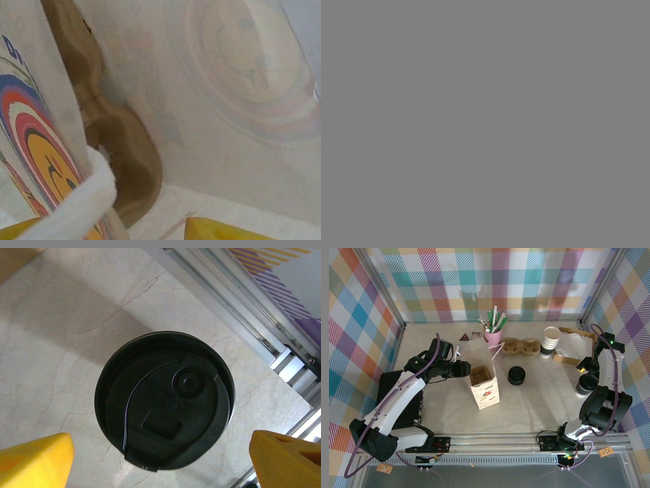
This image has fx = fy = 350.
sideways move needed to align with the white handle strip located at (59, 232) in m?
0.011 m to the left.
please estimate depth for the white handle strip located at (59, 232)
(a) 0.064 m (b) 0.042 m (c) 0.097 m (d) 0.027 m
a
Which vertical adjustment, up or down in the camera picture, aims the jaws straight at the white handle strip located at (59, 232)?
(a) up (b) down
a
